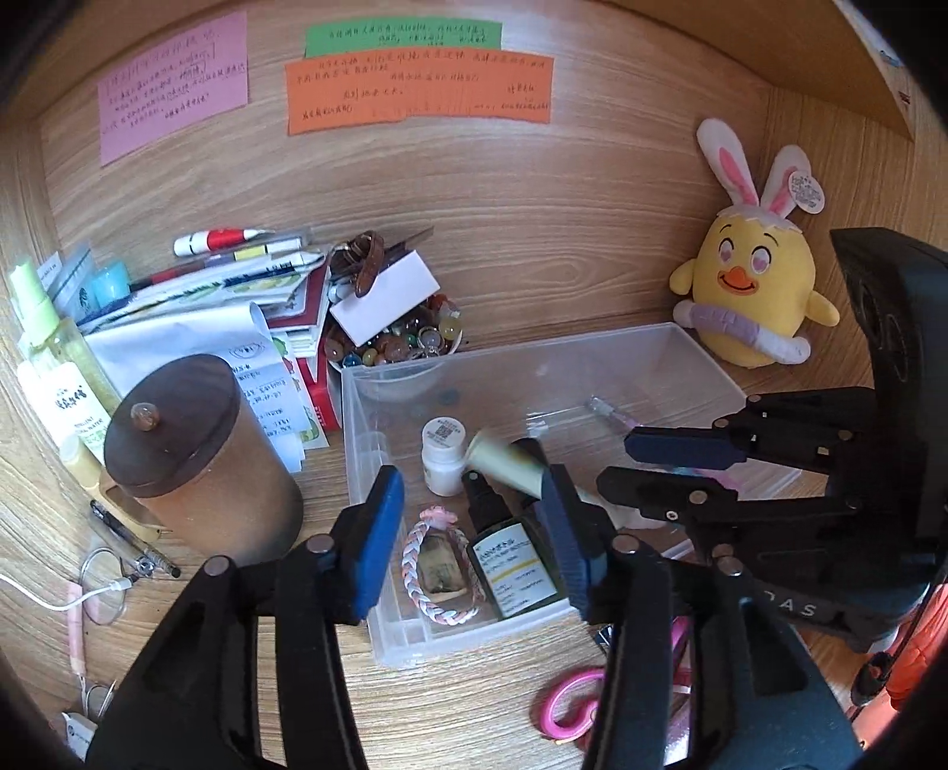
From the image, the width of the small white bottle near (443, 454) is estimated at 2.5cm.
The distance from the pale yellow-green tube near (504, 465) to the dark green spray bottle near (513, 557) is 5.6cm.
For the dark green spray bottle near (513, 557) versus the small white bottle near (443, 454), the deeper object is the small white bottle.
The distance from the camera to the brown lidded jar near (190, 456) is 11.5cm.
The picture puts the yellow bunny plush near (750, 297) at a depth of 27.7cm.
